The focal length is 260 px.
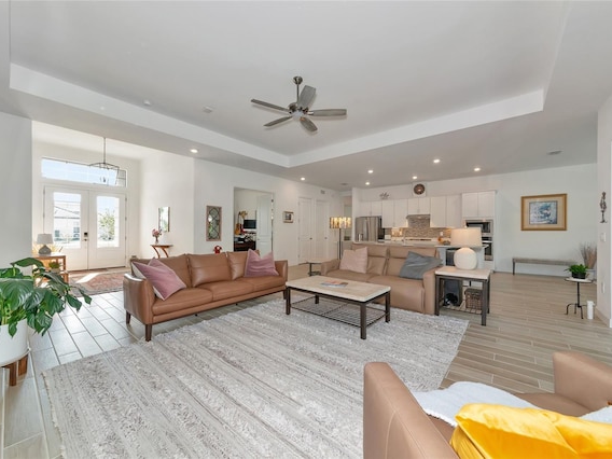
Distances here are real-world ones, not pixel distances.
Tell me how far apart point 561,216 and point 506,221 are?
113 cm

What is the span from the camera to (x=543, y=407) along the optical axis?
3.79ft

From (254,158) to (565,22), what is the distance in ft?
16.3

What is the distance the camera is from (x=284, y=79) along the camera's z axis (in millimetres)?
3171

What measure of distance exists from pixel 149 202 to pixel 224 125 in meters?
4.49

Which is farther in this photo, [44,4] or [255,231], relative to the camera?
[255,231]

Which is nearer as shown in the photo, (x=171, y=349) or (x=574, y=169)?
(x=171, y=349)

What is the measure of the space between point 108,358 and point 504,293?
19.9ft

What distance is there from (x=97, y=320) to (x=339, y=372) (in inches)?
130

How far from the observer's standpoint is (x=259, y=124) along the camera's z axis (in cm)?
455

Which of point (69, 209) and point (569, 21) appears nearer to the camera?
point (569, 21)

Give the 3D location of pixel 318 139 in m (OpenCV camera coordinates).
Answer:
(0.26, -1.82, 5.25)

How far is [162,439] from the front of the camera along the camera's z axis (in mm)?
1571

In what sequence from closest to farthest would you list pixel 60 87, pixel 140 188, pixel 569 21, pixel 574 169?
pixel 569 21, pixel 60 87, pixel 574 169, pixel 140 188

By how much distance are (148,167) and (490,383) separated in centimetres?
895

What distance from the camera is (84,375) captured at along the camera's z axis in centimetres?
224

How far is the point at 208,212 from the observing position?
627cm

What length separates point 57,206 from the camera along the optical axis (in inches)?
275

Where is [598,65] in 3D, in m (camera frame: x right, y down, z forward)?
(2.82, -1.59, 2.43)

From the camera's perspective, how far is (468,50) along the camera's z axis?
2578 mm

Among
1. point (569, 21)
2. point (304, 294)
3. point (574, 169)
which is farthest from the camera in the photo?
point (574, 169)

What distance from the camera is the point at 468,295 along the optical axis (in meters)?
3.69

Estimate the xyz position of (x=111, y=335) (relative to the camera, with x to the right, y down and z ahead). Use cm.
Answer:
(-222, 122, 305)
